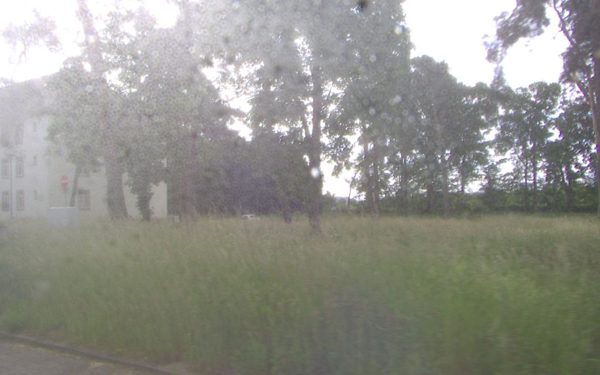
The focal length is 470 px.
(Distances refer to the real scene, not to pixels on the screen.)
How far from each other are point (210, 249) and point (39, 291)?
241 cm

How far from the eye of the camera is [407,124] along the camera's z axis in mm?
49168

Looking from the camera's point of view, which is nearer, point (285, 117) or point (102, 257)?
point (102, 257)

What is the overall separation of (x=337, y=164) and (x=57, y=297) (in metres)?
16.5

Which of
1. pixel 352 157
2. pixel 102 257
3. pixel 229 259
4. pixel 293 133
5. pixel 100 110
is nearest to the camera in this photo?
pixel 229 259

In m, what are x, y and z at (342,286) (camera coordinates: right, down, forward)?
(0.41, 0.95, 4.63)

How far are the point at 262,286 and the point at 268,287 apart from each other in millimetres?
136

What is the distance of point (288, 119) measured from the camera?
65.8 feet

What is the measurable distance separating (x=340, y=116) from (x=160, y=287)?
51.4 ft

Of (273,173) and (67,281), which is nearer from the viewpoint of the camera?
(67,281)

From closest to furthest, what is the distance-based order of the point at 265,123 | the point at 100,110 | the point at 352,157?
1. the point at 100,110
2. the point at 352,157
3. the point at 265,123

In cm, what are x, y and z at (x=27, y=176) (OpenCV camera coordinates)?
(-2954, -109, 4968)

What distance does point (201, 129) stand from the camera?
20554 mm

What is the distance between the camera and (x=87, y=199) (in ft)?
180

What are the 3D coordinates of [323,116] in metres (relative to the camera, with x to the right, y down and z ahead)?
(1.09, -3.21, 22.49)

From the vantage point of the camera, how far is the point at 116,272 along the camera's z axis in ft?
18.0

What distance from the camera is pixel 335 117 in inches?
911

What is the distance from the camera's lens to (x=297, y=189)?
76.5 feet

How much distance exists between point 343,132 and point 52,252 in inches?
635

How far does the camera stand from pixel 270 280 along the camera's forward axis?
462cm

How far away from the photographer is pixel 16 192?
1994 inches

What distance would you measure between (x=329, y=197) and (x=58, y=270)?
678 inches

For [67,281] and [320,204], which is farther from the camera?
[320,204]
